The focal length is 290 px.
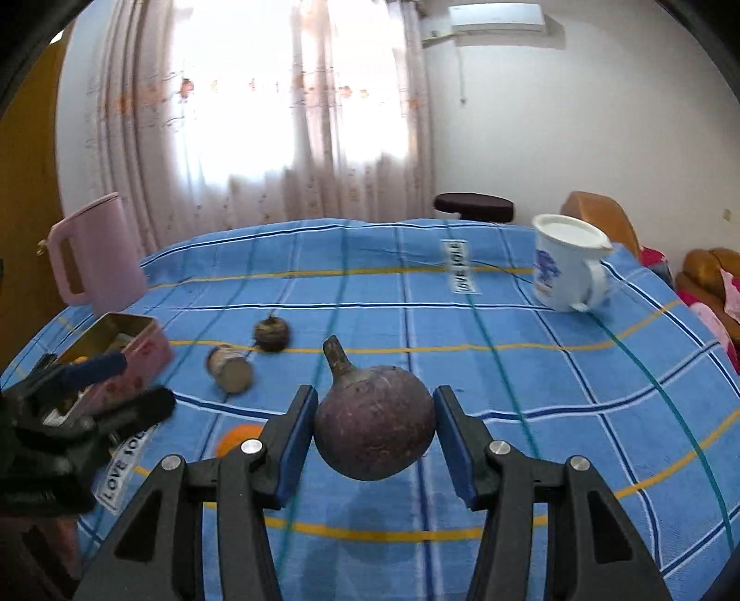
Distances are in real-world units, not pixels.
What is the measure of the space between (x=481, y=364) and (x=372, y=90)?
1.995 m

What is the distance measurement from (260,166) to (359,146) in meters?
0.722

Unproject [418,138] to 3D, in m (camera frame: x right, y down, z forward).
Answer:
(0.369, -1.456, 1.951)

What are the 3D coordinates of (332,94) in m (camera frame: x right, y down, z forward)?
(-0.225, -1.261, 1.215)

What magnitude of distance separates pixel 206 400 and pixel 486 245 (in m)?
0.382

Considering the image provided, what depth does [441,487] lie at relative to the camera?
14.0 cm

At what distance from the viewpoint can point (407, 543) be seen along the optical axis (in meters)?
0.112

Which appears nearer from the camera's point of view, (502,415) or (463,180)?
(502,415)

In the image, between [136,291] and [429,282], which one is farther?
[136,291]

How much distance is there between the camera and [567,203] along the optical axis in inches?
48.13

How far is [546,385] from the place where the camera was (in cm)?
19.6

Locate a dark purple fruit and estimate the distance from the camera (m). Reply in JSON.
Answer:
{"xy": [376, 423], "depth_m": 0.093}

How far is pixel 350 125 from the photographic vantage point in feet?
4.697

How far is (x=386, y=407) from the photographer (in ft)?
0.311

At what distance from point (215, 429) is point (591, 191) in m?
2.538

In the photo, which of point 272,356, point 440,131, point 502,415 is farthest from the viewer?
point 440,131

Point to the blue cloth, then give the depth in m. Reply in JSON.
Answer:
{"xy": [555, 370], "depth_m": 0.208}

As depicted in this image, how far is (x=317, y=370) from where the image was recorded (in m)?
0.237

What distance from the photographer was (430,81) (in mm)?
1807
